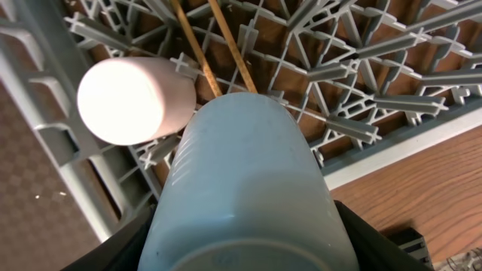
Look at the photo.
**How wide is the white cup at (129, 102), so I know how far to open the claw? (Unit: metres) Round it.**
0.06 metres.

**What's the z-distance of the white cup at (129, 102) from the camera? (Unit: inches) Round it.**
6 inches.

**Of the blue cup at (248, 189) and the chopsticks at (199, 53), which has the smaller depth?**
The blue cup.

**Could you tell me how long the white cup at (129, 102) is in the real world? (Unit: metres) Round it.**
0.10 metres.

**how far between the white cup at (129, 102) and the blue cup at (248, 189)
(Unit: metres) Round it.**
0.12 metres.

